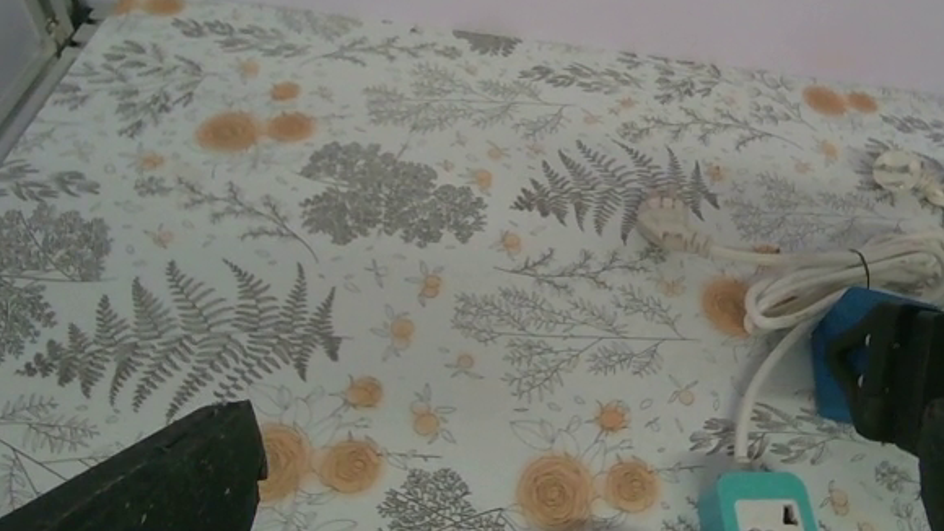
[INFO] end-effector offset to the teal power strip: Right: 8.7 cm; down: 22.6 cm; forward: 17.0 cm.
